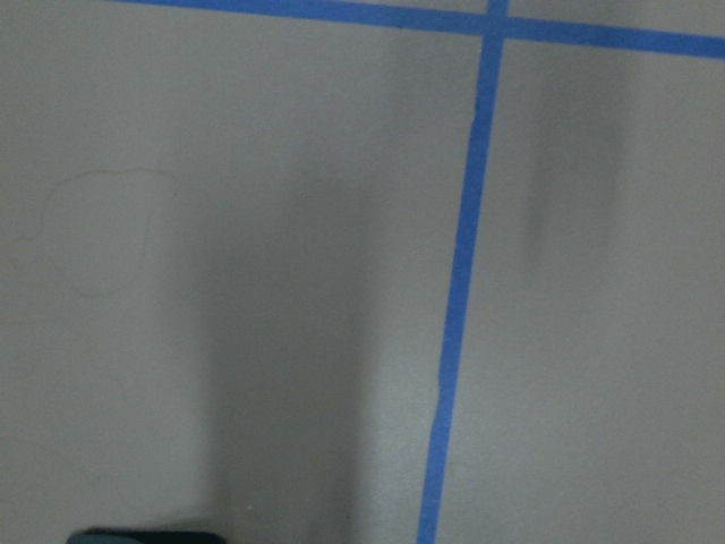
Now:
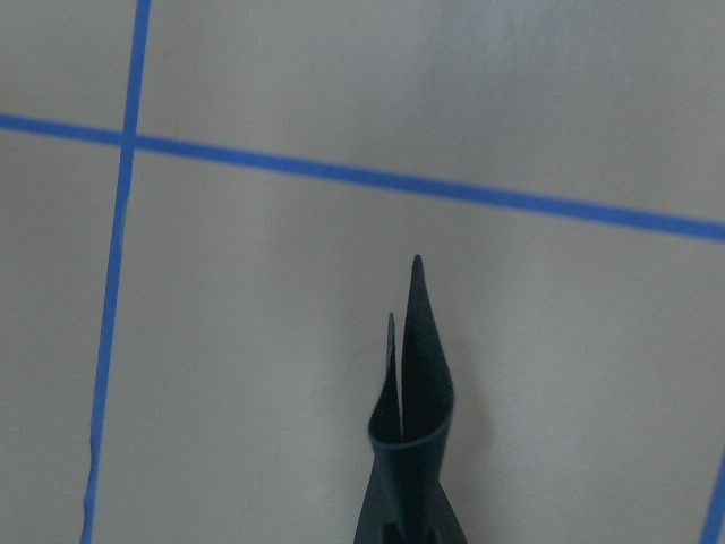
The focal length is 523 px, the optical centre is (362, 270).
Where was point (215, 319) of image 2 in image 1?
out of view
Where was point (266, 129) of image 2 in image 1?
out of view
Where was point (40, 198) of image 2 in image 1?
out of view
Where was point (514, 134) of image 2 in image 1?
out of view
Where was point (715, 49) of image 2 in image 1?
out of view
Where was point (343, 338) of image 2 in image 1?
out of view
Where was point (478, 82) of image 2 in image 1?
out of view
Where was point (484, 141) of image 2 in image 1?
out of view
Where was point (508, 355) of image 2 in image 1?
out of view
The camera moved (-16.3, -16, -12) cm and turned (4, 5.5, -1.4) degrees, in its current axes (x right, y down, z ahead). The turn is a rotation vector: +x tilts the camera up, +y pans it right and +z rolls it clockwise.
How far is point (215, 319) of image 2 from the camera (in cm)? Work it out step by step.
Same point in image 1: out of view, so can't triangulate
Estimated depth ≈ 34.6 cm
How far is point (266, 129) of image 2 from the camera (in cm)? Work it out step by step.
Same point in image 1: out of view, so can't triangulate
Estimated depth ≈ 32.9 cm
